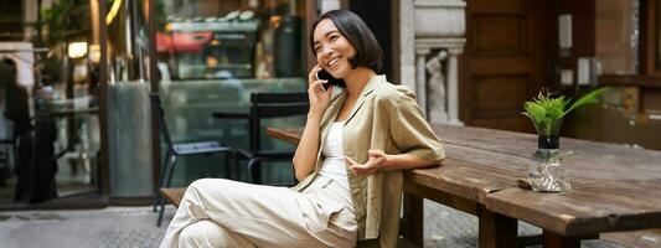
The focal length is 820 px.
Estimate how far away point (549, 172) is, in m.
2.482
